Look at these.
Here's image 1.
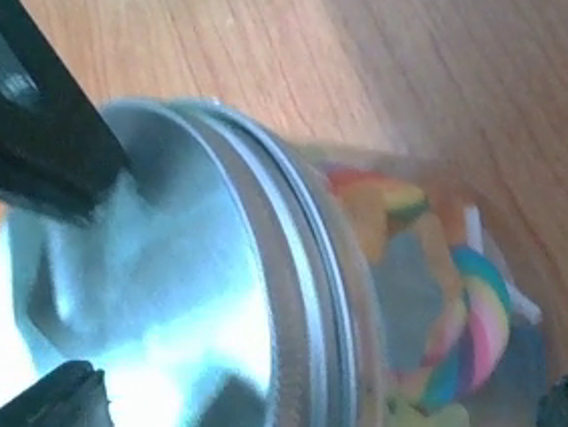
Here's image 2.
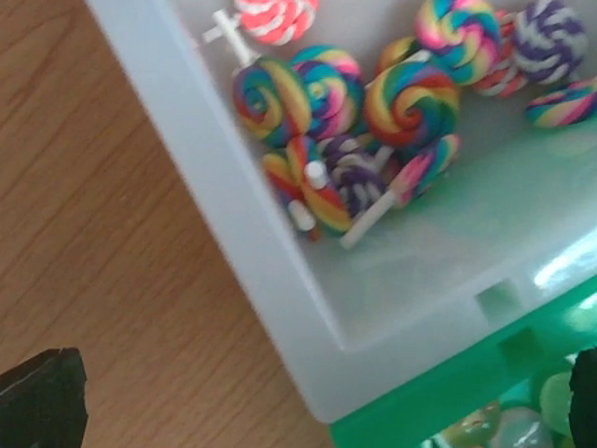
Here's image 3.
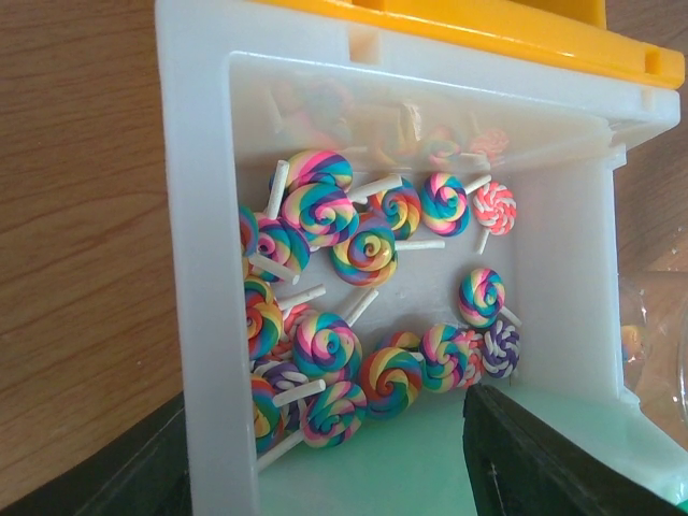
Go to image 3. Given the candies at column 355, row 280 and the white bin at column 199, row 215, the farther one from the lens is the candies.
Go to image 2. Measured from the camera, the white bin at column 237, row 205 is 8.1 cm away.
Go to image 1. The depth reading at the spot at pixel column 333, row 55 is 18.5 cm.
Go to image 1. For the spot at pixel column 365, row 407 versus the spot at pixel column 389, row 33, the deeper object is the spot at pixel column 389, row 33.
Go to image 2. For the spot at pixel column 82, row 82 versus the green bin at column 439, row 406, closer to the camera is the green bin at column 439, row 406.
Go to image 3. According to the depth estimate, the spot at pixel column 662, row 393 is 25.5 cm from the camera.
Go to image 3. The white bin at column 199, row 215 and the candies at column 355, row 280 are 9.4 cm apart.
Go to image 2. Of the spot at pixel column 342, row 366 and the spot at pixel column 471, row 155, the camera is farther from the spot at pixel column 471, row 155.
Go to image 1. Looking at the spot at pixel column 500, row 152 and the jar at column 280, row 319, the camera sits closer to the jar at column 280, row 319.
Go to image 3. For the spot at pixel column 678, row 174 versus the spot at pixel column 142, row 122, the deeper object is the spot at pixel column 678, row 174.
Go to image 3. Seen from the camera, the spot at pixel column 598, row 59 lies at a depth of 10.5 cm.
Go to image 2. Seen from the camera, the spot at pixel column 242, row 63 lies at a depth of 14.9 cm.
